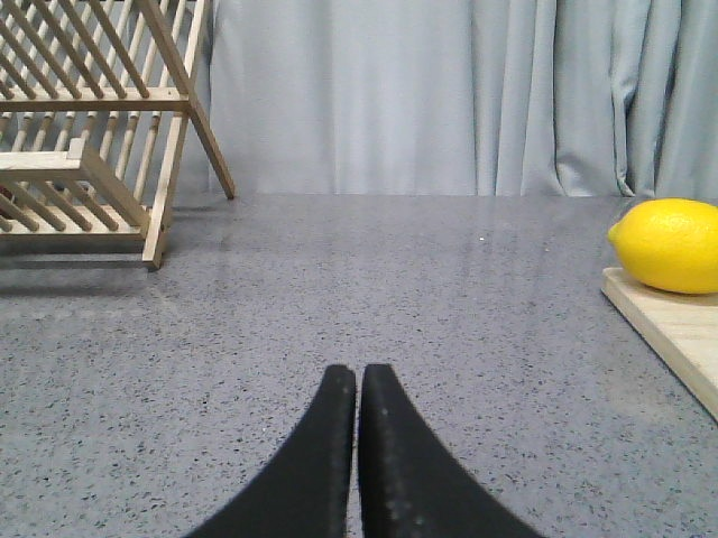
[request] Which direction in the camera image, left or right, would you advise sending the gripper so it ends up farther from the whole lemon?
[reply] Left
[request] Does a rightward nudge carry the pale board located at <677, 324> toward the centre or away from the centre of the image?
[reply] Away from the centre
